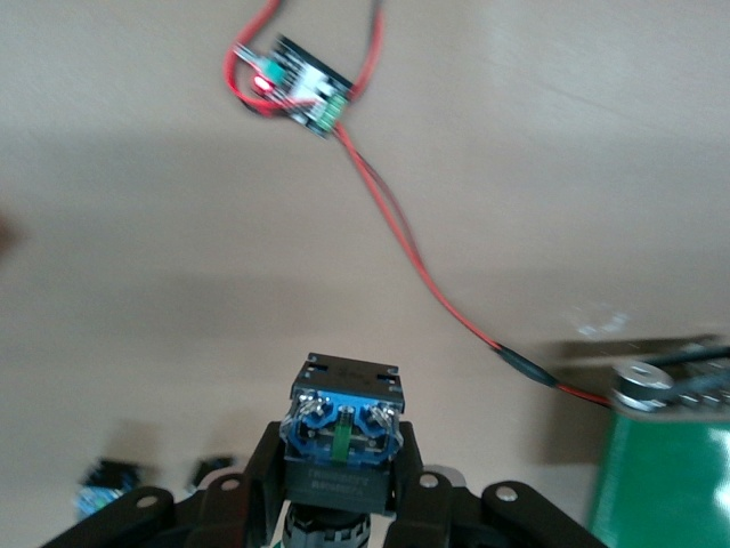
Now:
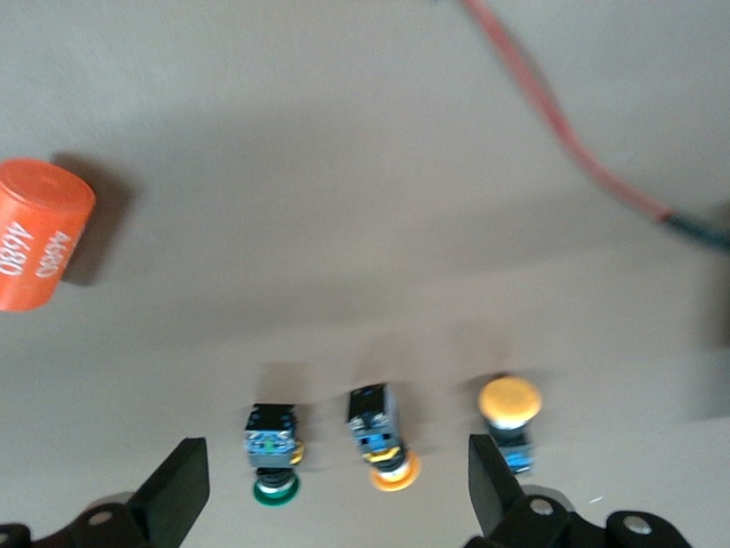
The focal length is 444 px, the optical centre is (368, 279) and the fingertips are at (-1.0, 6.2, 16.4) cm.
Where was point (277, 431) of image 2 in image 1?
[111, 489]
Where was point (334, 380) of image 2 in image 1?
[185, 446]
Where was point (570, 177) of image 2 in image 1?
[420, 300]
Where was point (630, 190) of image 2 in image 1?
[467, 318]
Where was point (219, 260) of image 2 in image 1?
[89, 315]
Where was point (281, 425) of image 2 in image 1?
[119, 484]
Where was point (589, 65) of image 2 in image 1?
[441, 215]
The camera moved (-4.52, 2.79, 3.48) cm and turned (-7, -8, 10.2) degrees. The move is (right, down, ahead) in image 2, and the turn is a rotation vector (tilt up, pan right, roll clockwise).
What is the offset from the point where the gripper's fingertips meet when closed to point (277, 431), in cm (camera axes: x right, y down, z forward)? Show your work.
Match in image 1: (111, 489)
Lens distortion: small
With the camera's turn undone = (111, 489) rotated by (7, 8, -10.2) degrees = (229, 448)
Shift in x = 229 - 277 = -48 px
Pixels from centre = 229 - 368 = -139 px
Depth = (focal length * move right - pixels from centre * move ahead) / shift = (444 * (-4.52) - (-139) * 3.48) / (-48) = (-2006.88 - (-483.72)) / (-48) = -1523.16 / (-48) = 31.7 cm
Right of the camera = (x - centre x) * depth / focal length = (277 - 368) * 31.7 / 444 = -6.5 cm
Down from the camera = (y - centre y) * depth / focal length = (431 - 279) * 31.7 / 444 = 10.9 cm
Offset = (right, down, depth) - fingertips = (-6.5, 10.9, 31.7) - (-1.0, 6.2, 16.4) = (-5.5, 4.7, 15.3) cm
Would the fingertips close on that exact spot? no
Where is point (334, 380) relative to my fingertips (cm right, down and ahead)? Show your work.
Match in image 1: (185, 446)
Lens distortion: small
With the camera's turn undone = (185, 446) rotated by (7, 8, -10.2) degrees = (284, 403)
Shift in x = 284 - 334 = -50 px
Pixels from centre = 284 - 368 = -84 px
Depth = (focal length * move right - pixels from centre * move ahead) / shift = (444 * (-4.52) - (-84) * 3.48) / (-50) = (-2006.88 - (-292.32)) / (-50) = -1714.56 / (-50) = 34.3 cm
Right of the camera = (x - centre x) * depth / focal length = (334 - 368) * 34.3 / 444 = -2.6 cm
Down from the camera = (y - centre y) * depth / focal length = (380 - 279) * 34.3 / 444 = 7.8 cm
Offset = (right, down, depth) - fingertips = (-2.6, 7.8, 34.3) - (-1.0, 6.2, 16.4) = (-1.6, 1.6, 17.9) cm
Would the fingertips close on that exact spot? no
